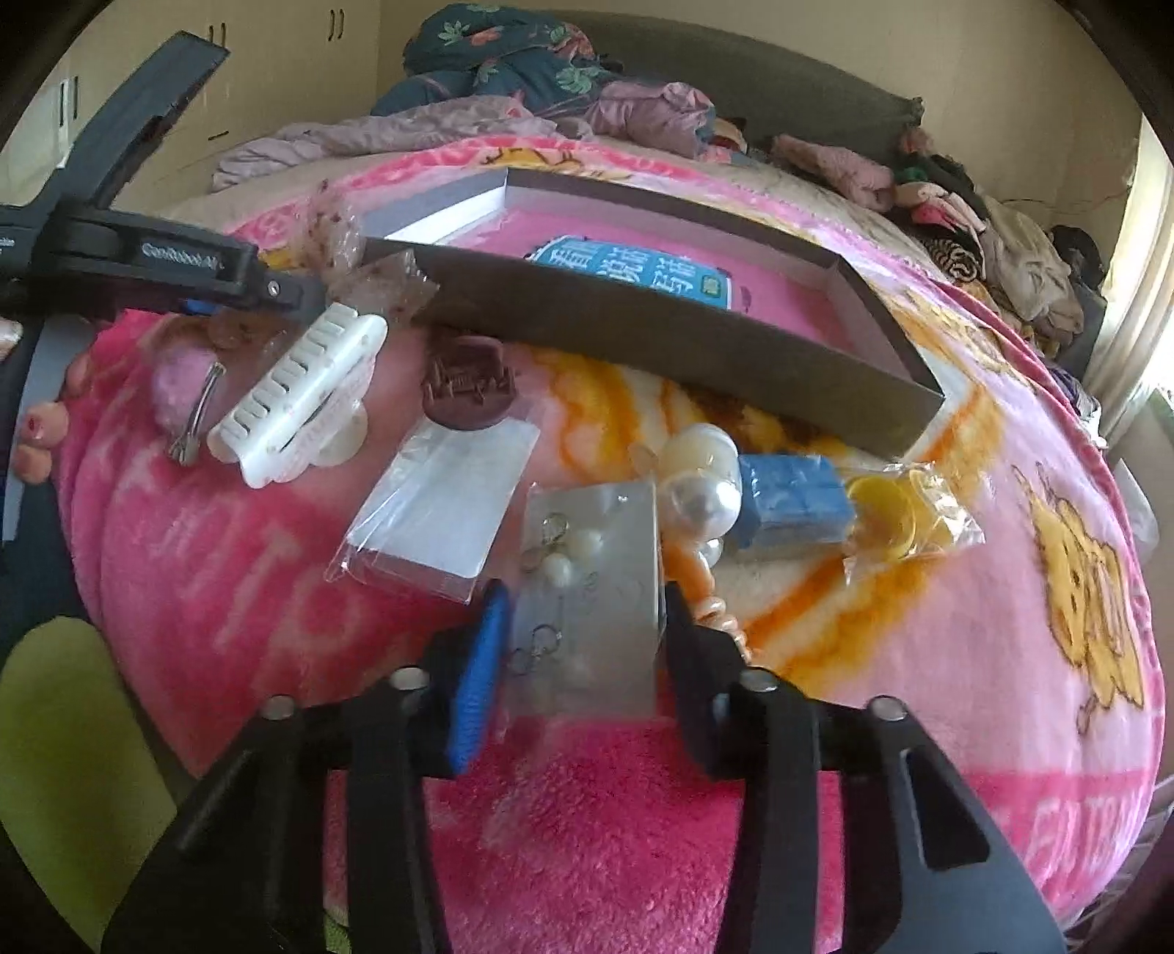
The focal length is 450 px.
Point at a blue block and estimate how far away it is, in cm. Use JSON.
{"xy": [789, 499], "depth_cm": 13.5}
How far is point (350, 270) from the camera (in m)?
0.158
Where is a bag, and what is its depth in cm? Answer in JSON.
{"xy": [895, 514], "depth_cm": 14.9}
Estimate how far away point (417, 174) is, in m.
0.426
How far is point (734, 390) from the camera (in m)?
0.182
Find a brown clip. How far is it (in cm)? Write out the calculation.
Position in the image: (466, 389)
Opposite edges: (463, 430), (477, 335)
Size in the image = sqrt((477 - 463)^2 + (430 - 335)^2) = 96 px
True size ≈ 2.8 cm
Distance = focal length * true size / size in the image = 450 * 2.8 / 96 = 13.1 cm
